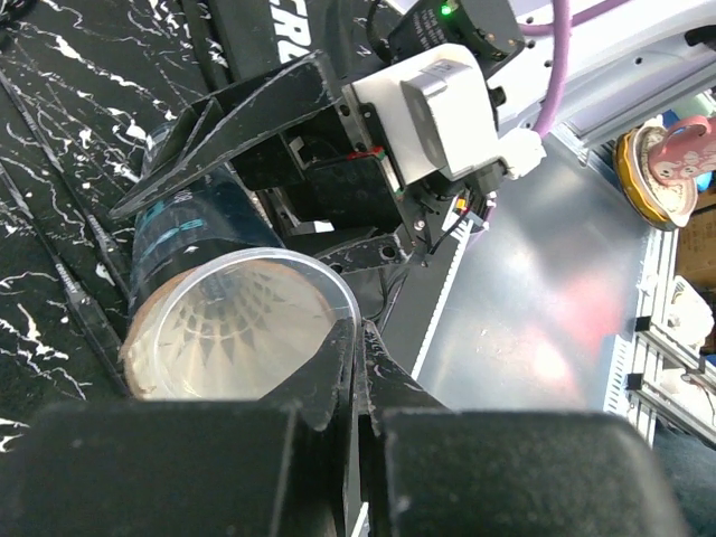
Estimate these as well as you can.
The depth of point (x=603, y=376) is 704 mm.
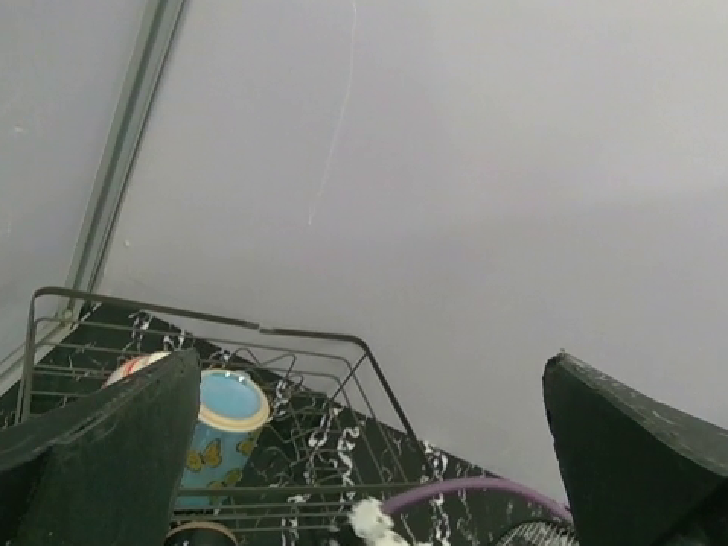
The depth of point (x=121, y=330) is 772 mm.
